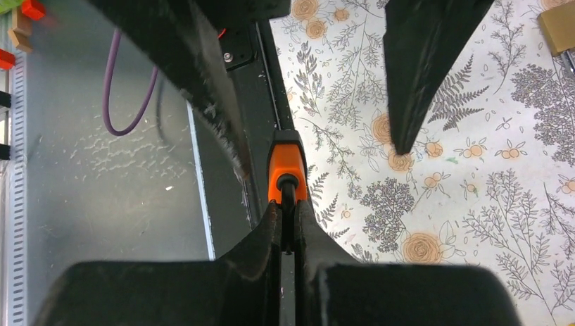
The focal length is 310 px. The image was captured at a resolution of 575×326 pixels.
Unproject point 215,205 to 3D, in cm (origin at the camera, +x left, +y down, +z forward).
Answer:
(9.8, 5.7, 41.4)

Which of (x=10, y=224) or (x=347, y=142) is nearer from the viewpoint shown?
(x=347, y=142)

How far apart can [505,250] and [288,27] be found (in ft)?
1.261

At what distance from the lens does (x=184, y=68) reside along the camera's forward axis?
108 millimetres

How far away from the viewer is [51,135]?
0.536 metres

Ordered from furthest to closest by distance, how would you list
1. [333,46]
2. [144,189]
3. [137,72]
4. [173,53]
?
[137,72], [144,189], [333,46], [173,53]

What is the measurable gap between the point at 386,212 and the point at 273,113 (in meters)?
0.194

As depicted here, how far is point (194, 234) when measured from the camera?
41.7 cm

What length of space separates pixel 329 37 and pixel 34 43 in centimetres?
58.2

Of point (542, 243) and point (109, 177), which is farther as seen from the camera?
point (109, 177)

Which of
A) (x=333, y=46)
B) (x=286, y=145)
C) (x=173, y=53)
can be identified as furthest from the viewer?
(x=333, y=46)

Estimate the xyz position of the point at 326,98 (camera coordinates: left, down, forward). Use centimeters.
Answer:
(-5.2, -8.5, 40.0)

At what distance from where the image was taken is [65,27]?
0.579 metres

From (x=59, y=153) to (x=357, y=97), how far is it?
0.504 m

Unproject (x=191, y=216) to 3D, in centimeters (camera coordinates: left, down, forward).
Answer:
(13.4, 7.4, 42.3)

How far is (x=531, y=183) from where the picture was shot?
0.315m

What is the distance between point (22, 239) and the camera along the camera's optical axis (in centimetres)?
51.0

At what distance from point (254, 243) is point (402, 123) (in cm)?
9.5

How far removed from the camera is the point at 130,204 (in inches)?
18.04

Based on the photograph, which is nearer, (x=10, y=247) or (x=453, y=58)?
(x=453, y=58)

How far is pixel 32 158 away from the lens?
0.540 meters

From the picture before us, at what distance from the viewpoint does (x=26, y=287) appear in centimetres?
48.8

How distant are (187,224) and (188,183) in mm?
57
